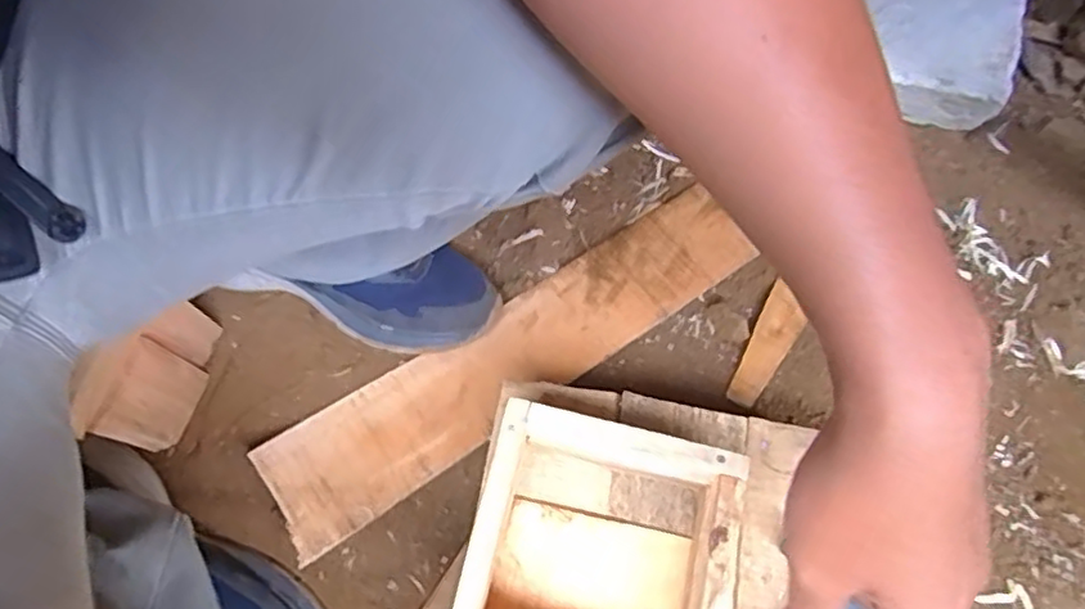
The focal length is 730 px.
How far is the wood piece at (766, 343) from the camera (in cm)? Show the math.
Edges: (794, 295), (742, 406)
Actual size: about 11.2 cm
Size in pixels = sqrt((794 - 742)^2 + (406 - 295)^2) = 123 px
Depth = focal length * actual size / size in pixels = 730 * 11.2 / 123 = 66.5 cm
